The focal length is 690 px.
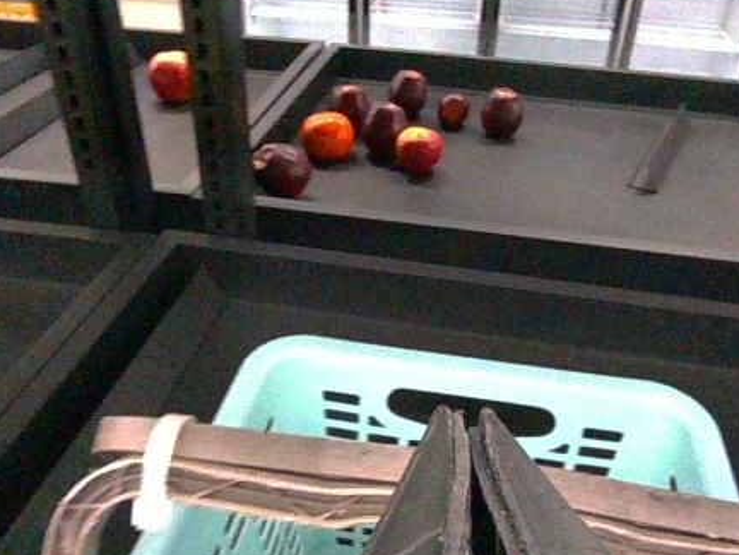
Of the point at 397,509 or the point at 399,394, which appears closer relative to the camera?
the point at 397,509

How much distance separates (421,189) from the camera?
106.2 centimetres

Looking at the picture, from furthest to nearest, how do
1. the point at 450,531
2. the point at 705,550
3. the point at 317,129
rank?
the point at 317,129 > the point at 705,550 > the point at 450,531

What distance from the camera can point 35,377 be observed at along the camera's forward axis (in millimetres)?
592

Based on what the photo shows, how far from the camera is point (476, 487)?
0.082 metres

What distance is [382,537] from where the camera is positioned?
7.1 cm

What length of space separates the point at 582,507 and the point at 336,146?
3.207 feet

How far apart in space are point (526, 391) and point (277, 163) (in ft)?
2.117

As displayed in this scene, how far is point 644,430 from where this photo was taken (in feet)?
1.317

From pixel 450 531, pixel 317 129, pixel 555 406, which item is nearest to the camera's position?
pixel 450 531

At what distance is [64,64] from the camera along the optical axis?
0.712 metres

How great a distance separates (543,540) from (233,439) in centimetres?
16.5

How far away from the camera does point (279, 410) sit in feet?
1.391

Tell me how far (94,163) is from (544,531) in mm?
791

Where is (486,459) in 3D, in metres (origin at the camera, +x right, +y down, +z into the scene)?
(0.015, 0.023, 0.084)

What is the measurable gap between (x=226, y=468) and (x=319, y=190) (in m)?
0.867

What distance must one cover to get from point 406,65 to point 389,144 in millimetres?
392

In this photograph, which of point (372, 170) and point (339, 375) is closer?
point (339, 375)

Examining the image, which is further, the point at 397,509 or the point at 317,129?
the point at 317,129

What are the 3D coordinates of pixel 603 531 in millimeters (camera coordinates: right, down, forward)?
(69, 75, 197)

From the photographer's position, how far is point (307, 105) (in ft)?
4.099

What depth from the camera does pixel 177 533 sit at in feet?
1.015

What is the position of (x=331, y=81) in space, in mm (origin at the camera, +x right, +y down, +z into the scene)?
(-77, -400, 1402)
